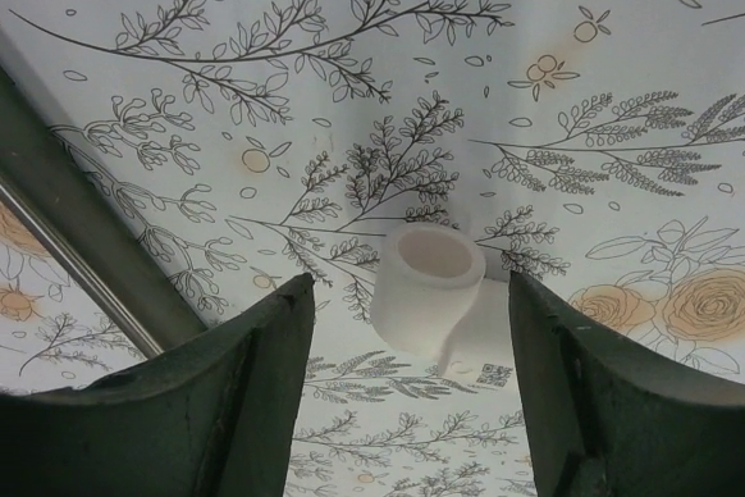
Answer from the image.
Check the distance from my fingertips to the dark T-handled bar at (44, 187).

Roughly 0.118 metres

